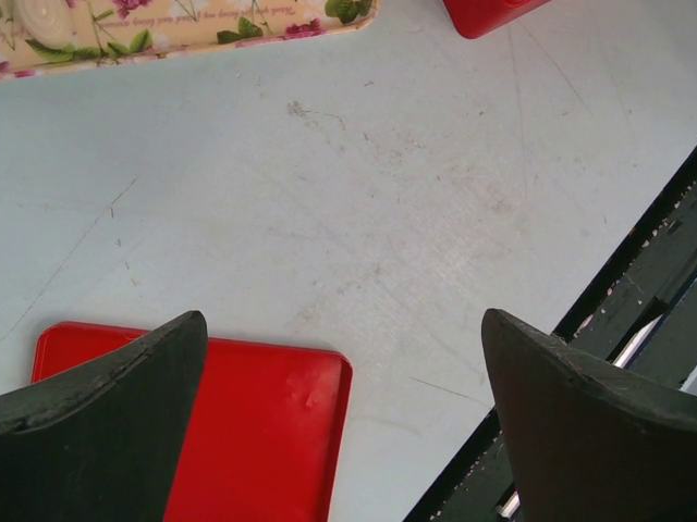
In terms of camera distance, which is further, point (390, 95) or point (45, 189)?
point (390, 95)

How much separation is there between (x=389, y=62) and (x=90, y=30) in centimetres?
19.3

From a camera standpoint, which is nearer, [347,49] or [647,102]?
[347,49]

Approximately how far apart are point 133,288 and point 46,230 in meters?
0.062

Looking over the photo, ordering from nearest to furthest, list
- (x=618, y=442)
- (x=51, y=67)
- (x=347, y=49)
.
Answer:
(x=618, y=442)
(x=51, y=67)
(x=347, y=49)

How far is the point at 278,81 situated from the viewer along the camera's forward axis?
0.317 m

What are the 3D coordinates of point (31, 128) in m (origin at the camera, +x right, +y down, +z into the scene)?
(-0.193, -0.080, 0.283)

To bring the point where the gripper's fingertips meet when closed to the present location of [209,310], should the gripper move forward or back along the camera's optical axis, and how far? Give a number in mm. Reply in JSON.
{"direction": "forward", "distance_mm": 167}

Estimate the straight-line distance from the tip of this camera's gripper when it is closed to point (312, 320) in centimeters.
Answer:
18.7

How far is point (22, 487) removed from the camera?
6.5 cm

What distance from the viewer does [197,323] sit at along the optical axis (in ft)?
0.455

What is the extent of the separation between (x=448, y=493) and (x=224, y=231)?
0.877 feet

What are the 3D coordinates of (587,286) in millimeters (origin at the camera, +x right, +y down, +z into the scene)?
(200, 21, 389)

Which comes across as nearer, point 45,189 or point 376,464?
point 45,189

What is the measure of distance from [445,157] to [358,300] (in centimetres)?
12.6

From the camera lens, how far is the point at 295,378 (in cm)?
33.2

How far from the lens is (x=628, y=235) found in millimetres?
397

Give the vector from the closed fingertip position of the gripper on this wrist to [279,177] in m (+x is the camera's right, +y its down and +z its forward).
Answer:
(-0.046, -0.075, 0.172)

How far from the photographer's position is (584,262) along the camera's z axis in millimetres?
387

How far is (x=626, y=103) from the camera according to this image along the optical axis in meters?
0.387

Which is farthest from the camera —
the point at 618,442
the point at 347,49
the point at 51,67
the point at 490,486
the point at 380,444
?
the point at 490,486

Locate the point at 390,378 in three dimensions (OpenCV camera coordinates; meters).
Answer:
(0.032, 0.089, 0.351)

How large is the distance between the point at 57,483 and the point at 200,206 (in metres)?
0.254

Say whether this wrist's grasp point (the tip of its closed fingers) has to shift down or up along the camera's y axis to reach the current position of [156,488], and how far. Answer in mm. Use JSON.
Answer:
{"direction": "down", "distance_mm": 35}

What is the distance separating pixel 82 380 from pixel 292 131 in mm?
259

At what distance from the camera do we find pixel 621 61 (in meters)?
0.383

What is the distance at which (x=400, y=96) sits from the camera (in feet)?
1.111
